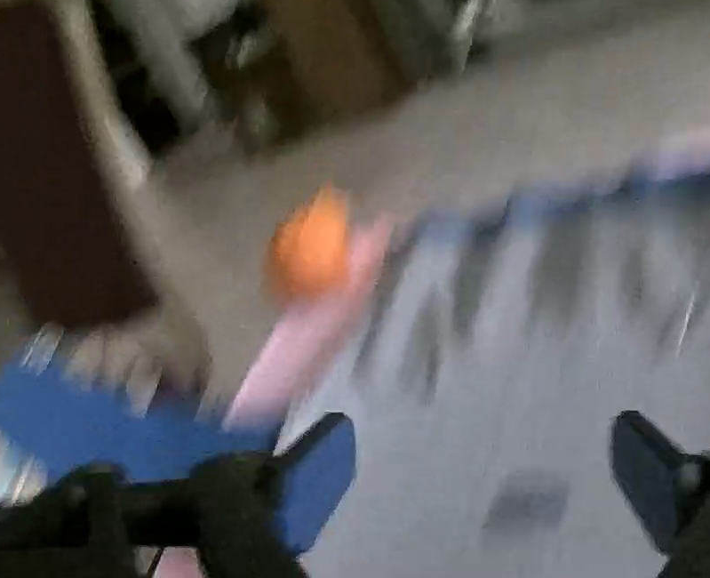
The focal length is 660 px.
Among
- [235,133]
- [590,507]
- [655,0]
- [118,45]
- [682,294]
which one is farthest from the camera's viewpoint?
[118,45]

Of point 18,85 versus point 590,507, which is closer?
point 590,507

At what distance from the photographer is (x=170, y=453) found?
0.58 m

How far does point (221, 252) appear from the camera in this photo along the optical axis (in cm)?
230.8

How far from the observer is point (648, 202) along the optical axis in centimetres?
55.7

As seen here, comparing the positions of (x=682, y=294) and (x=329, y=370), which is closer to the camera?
(x=682, y=294)

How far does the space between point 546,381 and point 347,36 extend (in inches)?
84.35

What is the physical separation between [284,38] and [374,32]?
350mm

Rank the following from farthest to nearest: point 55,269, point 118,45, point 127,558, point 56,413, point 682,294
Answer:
point 118,45 → point 55,269 → point 56,413 → point 682,294 → point 127,558

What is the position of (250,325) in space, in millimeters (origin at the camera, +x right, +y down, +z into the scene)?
(-287, 97, 1789)

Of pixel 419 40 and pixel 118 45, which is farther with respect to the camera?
pixel 118 45

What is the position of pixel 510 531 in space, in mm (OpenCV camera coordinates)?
(92, 151, 384)

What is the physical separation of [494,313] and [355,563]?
0.24 m

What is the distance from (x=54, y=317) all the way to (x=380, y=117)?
186.1cm

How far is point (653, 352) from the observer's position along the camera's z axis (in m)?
0.43

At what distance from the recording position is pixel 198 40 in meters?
2.63

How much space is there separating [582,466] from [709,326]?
0.14m

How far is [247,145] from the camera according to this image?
112.56 inches

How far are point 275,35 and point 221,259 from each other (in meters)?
0.91

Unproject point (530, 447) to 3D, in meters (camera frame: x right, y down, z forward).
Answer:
(0.116, 0.108, 0.428)

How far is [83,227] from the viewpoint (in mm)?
739

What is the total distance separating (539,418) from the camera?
443mm

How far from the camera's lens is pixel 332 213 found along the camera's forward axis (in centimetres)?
73.9
